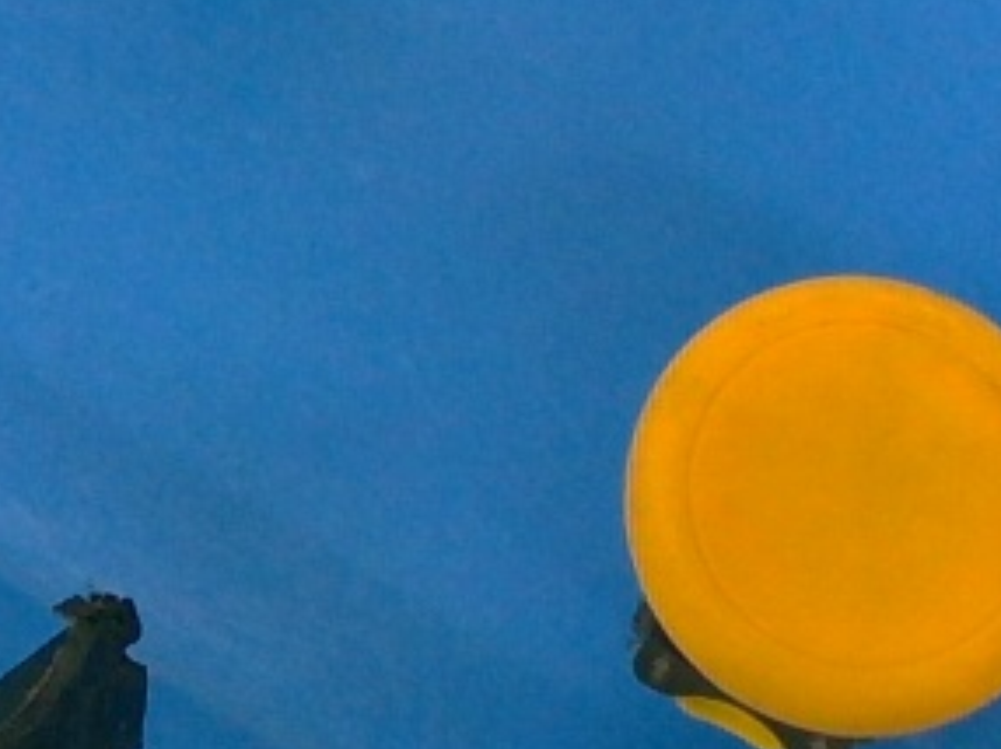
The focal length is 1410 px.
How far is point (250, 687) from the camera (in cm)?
18.5
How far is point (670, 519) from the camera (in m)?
0.116
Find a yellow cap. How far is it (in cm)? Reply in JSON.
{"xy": [859, 498], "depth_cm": 11.5}
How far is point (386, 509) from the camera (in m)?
0.191
